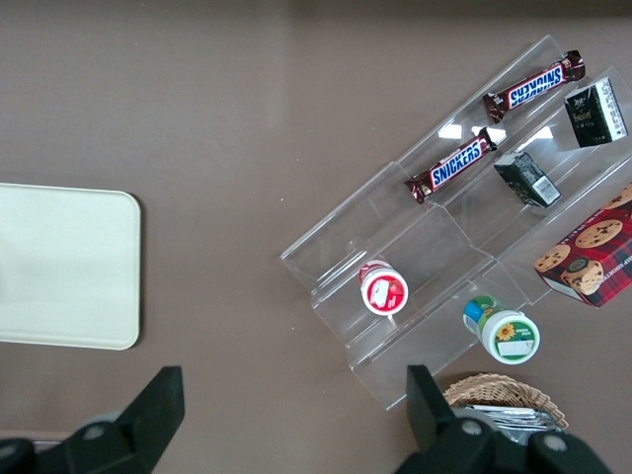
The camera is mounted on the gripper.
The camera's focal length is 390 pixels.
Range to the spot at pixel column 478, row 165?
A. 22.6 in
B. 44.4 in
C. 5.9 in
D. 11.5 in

A

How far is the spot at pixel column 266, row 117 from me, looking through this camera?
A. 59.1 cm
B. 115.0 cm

A

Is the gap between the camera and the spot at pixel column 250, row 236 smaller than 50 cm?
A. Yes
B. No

B

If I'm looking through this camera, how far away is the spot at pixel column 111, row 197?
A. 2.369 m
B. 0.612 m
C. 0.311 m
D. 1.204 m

B

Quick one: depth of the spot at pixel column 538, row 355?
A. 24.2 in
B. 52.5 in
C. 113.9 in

A

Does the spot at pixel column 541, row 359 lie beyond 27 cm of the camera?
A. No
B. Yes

B

